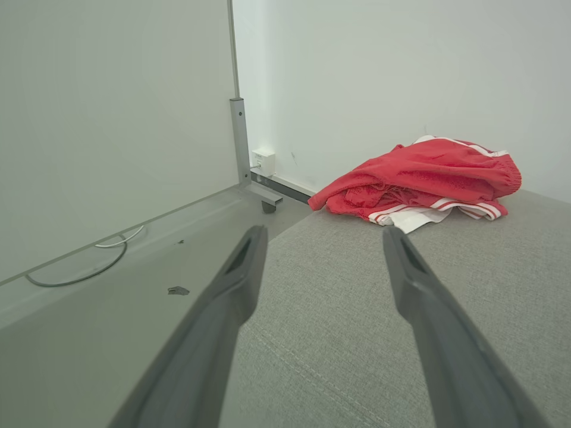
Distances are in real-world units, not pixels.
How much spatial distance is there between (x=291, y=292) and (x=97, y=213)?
2.196 ft

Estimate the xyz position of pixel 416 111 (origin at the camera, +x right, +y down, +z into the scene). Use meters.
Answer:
(0.331, -0.260, 0.701)

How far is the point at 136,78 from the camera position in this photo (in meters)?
0.72

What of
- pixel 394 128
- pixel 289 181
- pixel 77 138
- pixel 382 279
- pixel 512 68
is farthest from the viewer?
pixel 289 181

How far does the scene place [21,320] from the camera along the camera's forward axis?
0.70 metres

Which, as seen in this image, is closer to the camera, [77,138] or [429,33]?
[429,33]

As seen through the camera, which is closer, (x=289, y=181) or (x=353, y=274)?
(x=353, y=274)

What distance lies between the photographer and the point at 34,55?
57.5cm

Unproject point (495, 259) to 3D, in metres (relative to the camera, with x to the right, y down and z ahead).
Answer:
(0.226, 0.049, 0.293)

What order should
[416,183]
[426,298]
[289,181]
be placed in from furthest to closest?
[289,181], [416,183], [426,298]

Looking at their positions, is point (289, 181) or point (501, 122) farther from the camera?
point (289, 181)

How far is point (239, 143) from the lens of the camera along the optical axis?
3.266 ft

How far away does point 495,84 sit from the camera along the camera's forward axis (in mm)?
566

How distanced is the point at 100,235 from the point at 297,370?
73.6 cm

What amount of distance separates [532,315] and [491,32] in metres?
0.59

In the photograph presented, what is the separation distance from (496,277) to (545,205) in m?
0.21

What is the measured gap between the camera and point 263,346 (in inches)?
10.23

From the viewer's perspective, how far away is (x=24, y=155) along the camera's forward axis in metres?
0.62

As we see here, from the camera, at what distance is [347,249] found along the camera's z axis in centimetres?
33.8

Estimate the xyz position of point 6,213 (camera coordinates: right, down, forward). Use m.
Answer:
(-0.578, -0.002, 0.638)

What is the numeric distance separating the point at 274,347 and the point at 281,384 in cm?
3.2

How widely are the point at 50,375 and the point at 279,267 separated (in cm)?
54.7

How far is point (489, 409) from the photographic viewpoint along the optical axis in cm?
4.9
